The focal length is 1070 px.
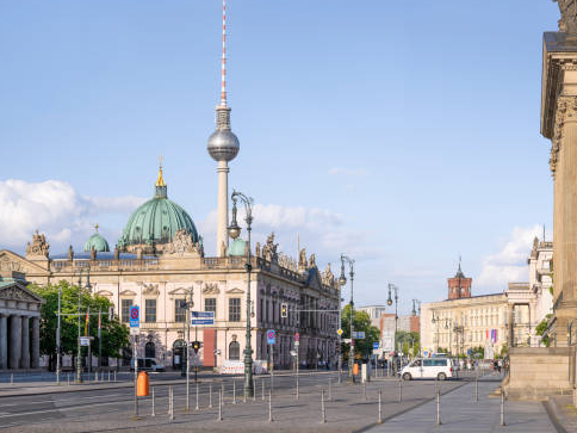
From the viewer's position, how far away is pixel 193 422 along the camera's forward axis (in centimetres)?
3045

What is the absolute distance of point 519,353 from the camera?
41.5m

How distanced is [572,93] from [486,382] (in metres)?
39.1

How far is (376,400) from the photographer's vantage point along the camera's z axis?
4626 centimetres

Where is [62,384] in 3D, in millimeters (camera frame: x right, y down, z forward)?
(-14663, 10914, 69559)

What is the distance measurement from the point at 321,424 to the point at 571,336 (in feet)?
51.3

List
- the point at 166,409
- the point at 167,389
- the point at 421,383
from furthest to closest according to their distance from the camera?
1. the point at 421,383
2. the point at 167,389
3. the point at 166,409

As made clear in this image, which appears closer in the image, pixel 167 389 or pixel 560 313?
pixel 560 313

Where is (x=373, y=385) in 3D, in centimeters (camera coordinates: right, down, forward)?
(557, 1106, 6957)

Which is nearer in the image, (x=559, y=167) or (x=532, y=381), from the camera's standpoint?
(x=532, y=381)

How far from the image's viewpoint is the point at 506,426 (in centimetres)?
2803

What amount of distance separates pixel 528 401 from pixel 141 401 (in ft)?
52.9

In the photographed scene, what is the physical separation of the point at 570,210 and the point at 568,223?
0.55 metres

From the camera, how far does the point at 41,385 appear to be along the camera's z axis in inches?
2713

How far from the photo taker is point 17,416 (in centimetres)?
3522

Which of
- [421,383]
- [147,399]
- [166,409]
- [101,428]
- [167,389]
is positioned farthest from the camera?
[421,383]

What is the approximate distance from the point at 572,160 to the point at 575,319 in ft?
21.4

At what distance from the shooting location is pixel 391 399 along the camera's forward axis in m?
48.1

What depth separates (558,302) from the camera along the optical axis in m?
44.4

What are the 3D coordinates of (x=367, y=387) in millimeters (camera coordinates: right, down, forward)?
(4948, 10639, 66455)

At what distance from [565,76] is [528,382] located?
13.0 m

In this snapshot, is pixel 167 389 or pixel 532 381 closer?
pixel 532 381

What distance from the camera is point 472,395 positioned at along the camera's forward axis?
50.8 meters
